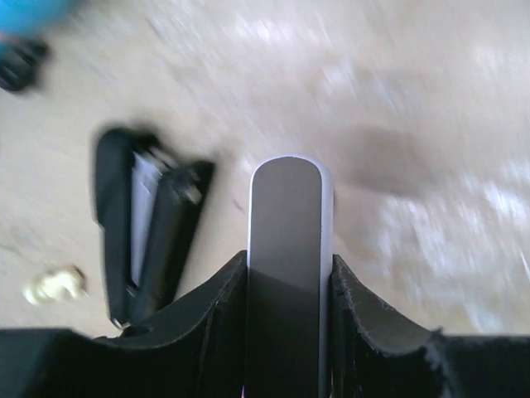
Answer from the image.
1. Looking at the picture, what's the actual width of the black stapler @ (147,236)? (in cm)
5.8cm
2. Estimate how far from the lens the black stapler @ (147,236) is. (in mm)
It's 204mm away.
